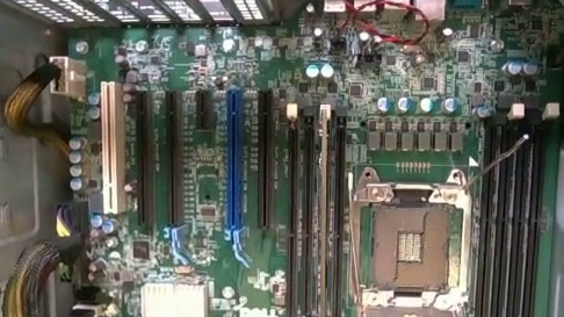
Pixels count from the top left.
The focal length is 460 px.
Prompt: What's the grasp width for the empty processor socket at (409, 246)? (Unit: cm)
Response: 5 cm.

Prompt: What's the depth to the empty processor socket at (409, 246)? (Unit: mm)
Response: 301 mm.

